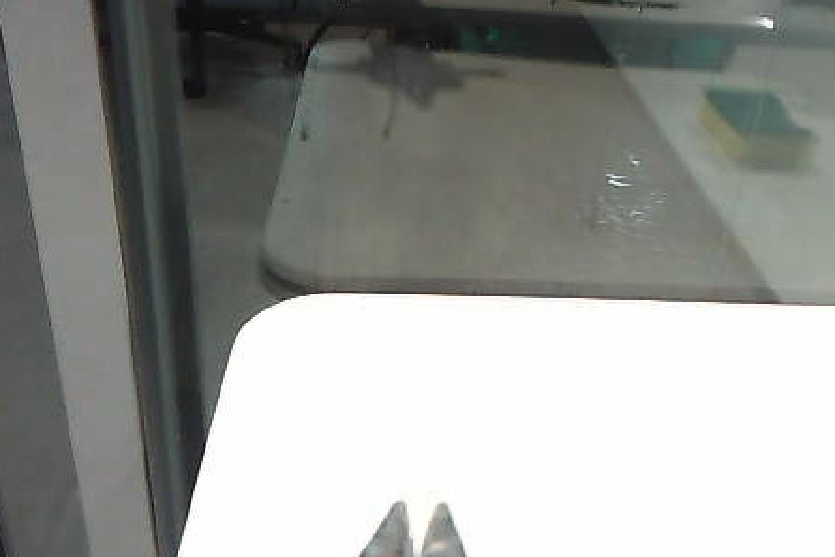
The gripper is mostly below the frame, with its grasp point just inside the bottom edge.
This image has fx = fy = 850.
1. Let me know the depth of the pale vertical frame post at x=64, y=173. Use centimeters. Round it.
The pale vertical frame post at x=64, y=173 sits about 37 cm away.
2. what sideways move puts the gripper in line with the pale vertical frame post at x=64, y=173? Use centimeters. Round it.
Approximately 18 cm left.
